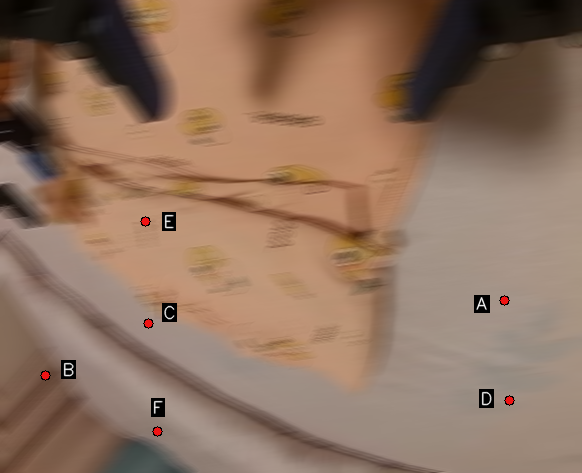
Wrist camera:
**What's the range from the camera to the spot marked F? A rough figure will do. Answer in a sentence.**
The distance from the camera to the spot marked F is 70cm.

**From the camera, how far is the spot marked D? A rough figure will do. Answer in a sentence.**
The photo places the spot marked D at a depth of 21cm.

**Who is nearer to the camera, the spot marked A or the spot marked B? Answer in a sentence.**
Depth-wise, of the spot marked A and the spot marked B, the nearer is the spot marked A.

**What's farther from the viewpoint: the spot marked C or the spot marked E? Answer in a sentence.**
As for the spot marked C and the spot marked E, the farther away is the spot marked C.

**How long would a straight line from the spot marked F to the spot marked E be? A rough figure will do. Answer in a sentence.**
The distance of the spot marked F from the spot marked E is about 74cm.

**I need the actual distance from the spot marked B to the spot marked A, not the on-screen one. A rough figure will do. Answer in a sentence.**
distance from the spot marked B to the spot marked A is roughly 180cm

